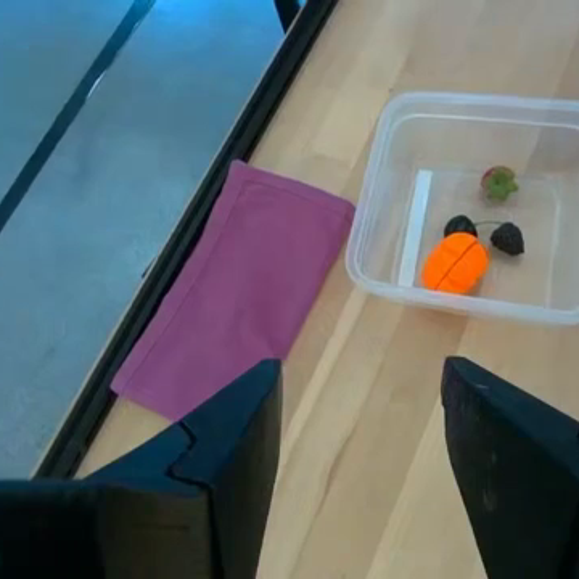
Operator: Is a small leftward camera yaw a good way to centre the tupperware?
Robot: no
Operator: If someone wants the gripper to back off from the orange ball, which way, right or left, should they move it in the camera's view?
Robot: left
